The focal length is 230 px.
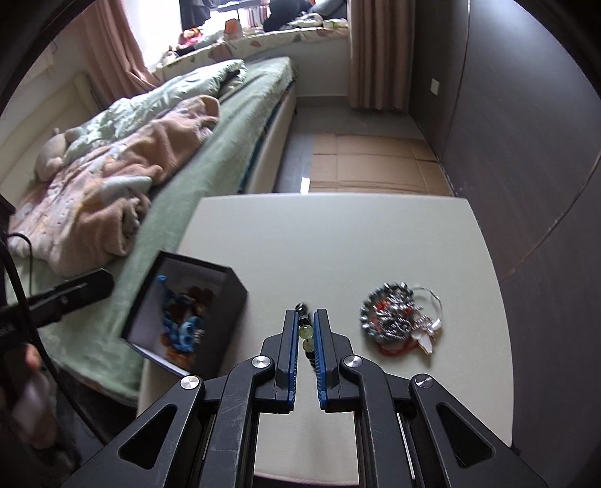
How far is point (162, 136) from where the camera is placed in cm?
41.1

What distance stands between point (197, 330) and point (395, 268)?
0.24 meters

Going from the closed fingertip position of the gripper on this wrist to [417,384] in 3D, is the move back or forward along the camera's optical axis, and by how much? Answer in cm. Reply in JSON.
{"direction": "back", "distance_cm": 6.8}

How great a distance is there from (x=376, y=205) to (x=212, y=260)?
0.801ft

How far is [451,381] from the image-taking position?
18.2 cm

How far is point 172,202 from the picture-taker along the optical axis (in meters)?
0.38

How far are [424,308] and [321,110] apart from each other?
1659 millimetres

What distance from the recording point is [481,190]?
0.65m

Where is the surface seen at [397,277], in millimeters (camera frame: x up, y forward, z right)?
(-22, 258, 111)

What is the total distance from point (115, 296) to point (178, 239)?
0.15m

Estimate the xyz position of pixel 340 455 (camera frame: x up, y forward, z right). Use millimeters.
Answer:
(-189, 161, 36)

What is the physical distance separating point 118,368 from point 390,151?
1360mm

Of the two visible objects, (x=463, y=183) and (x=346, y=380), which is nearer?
(x=346, y=380)

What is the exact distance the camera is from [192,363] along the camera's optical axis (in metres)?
0.18

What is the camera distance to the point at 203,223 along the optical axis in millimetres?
337

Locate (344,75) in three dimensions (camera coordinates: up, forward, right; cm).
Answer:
(129.1, 123.7, 28.5)

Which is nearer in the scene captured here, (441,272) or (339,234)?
(441,272)

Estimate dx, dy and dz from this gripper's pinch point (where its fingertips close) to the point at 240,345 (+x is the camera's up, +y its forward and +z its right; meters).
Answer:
(-0.059, 0.107, -0.071)

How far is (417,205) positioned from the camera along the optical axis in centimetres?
31.0

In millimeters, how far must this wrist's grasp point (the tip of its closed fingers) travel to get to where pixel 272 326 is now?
127

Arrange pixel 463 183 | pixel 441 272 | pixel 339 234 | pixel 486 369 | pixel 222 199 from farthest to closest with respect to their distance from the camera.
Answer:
pixel 463 183
pixel 222 199
pixel 339 234
pixel 441 272
pixel 486 369

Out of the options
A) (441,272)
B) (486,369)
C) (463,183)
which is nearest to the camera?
(486,369)

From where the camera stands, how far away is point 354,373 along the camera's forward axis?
73 mm

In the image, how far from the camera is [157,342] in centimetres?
23.4

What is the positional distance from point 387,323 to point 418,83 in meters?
1.61

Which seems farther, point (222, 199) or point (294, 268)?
point (222, 199)

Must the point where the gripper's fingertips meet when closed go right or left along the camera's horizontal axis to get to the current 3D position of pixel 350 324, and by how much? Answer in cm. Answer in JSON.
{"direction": "right", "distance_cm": 4.8}
